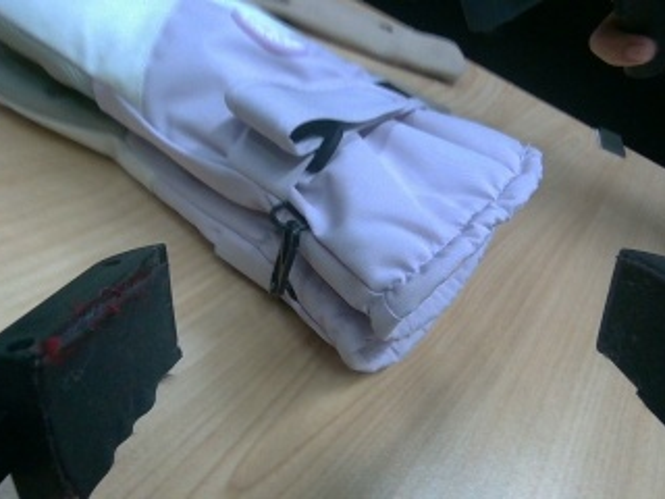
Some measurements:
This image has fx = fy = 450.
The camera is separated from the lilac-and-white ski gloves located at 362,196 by 13.9 centimetres.
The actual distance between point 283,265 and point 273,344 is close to 3.0 centimetres.
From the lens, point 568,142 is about 36.4 centimetres away.
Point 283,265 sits 15.1 centimetres from the camera.
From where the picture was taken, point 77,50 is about 18.0 centimetres away.
